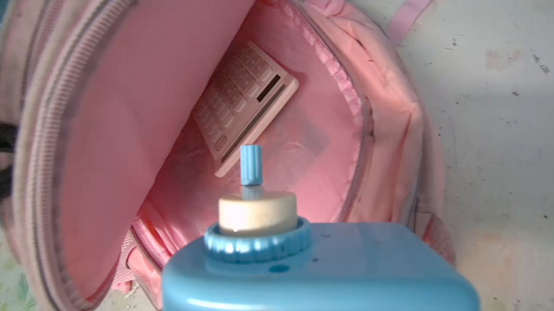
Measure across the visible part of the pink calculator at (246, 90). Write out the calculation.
Physical size ≈ 11.3 cm
Opposite edges: (205, 140), (272, 59)
Size in the image = √((272 − 205)² + (140 − 59)²) = 105 px
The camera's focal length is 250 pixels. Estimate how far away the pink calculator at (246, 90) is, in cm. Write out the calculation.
Distance from the camera = focal length × physical size ÷ size in the image = 250 × 11.3 ÷ 105 = 26.9 cm
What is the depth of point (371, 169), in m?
0.183
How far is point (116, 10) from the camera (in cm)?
11.5
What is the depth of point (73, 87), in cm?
11.3
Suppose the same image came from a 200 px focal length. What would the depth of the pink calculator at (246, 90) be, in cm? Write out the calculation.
Distance from the camera = focal length × physical size ÷ size in the image = 200 × 11.3 ÷ 105 = 21.5 cm
